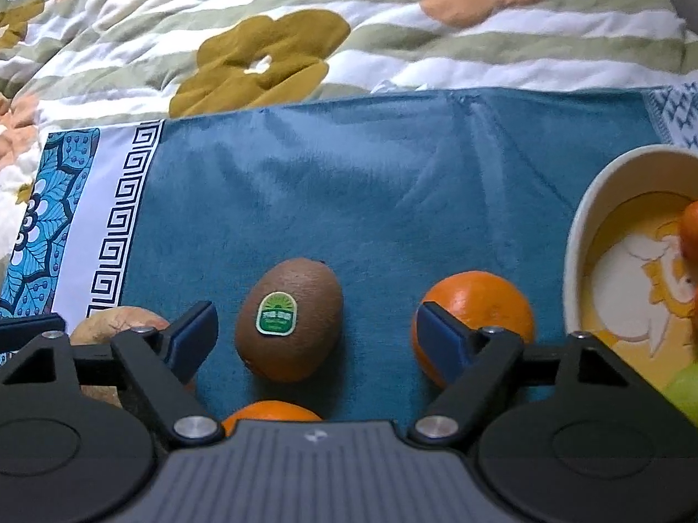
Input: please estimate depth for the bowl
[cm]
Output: 18.6
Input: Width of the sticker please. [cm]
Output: 1.8
